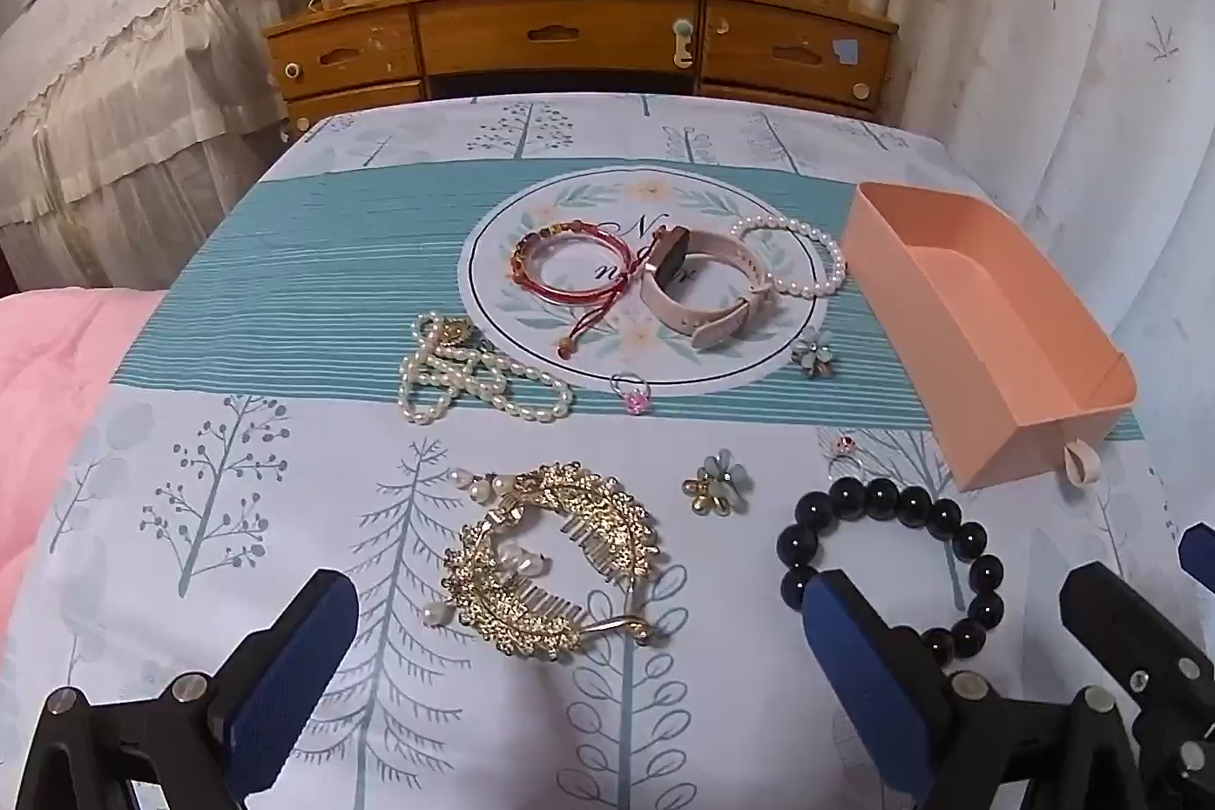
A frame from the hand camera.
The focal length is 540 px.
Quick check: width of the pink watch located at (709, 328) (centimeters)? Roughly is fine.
6
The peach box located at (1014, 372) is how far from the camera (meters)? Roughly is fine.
0.25
